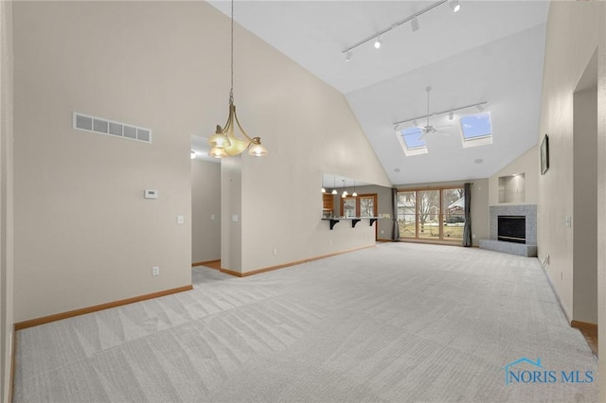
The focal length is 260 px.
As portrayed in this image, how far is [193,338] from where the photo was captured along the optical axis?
2588 millimetres

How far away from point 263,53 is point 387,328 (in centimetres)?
555

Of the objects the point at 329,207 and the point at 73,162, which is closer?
the point at 73,162

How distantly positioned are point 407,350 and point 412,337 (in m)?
0.29

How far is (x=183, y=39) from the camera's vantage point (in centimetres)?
420

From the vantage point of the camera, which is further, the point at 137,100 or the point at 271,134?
the point at 271,134

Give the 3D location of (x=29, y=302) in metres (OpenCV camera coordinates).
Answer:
(-3.04, 1.12, 2.87)

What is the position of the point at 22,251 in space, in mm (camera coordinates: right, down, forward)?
(-3090, 547, 2832)

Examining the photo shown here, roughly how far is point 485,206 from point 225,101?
30.8 ft

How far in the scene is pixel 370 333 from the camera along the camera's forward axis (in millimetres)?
2670

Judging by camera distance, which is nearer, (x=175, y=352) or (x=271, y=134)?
(x=175, y=352)

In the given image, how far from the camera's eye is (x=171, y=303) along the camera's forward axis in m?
3.60

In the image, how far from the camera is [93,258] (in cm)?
329

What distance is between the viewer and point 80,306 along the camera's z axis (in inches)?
125

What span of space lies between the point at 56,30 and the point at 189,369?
161 inches

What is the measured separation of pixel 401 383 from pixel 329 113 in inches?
264

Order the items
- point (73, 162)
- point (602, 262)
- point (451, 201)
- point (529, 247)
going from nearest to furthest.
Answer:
point (602, 262), point (73, 162), point (529, 247), point (451, 201)

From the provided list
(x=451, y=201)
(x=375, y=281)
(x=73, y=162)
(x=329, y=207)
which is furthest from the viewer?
(x=329, y=207)

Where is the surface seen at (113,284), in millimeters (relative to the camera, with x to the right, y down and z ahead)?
(-2536, 1107, 3438)

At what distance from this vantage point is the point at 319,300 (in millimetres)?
3674

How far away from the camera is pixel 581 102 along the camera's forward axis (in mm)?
2732

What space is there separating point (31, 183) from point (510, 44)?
829 centimetres

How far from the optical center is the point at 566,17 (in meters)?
2.98
